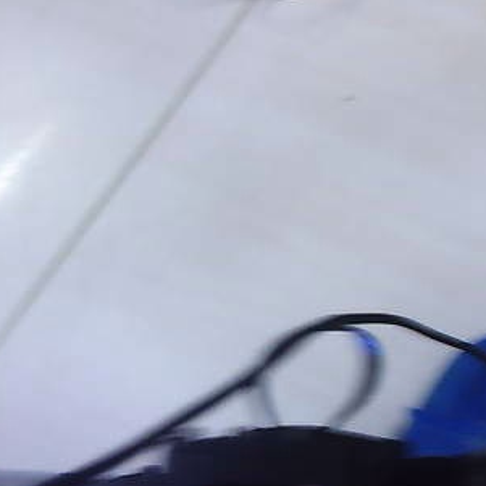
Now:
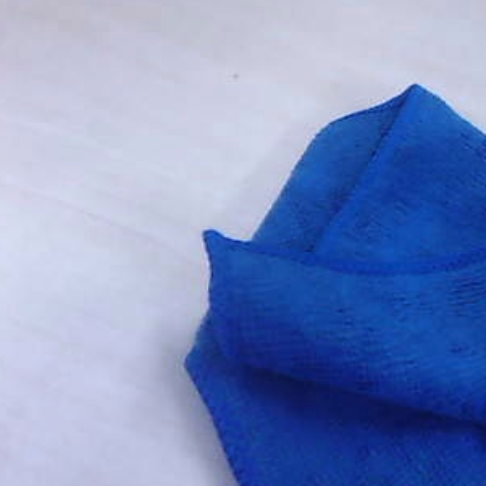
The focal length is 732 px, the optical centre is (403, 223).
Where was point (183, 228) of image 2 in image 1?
[346, 385]
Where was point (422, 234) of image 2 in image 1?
[477, 394]
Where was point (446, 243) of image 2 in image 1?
out of view
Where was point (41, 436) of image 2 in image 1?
out of view
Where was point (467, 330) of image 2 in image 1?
out of view
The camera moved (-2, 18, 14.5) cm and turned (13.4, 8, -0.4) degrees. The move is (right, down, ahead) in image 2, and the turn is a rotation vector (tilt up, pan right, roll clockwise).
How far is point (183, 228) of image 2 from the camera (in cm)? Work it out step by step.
Match in image 1: (346, 385)
Lens distortion: small
Corrected for the turn = (346, 385) rotated by (-13.4, -8, 0.4) degrees = (229, 584)
Shift in y = 584 − 228 = 356 px
Pixels from centre = 584 − 223 = 361 px
Depth = (focal length × move down − pixels from centre × move ahead) / shift = (732 × 18 − 361 × 14.5) / 356 = (13176 − 5234.5) / 356 = 7941.5 / 356 = 22.3 cm
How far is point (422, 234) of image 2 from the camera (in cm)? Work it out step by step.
Match in image 1: (477, 394)
Lens distortion: small
Corrected for the turn = (477, 394) rotated by (-13.4, -8, 0.4) degrees = (374, 588)
Shift in y = 588 − 234 = 354 px
Pixels from centre = 588 − 223 = 365 px
Depth = (focal length × move down − pixels from centre × move ahead) / shift = (732 × 18 − 365 × 14.5) / 354 = (13176 − 5292.5) / 354 = 7883.5 / 354 = 22.3 cm
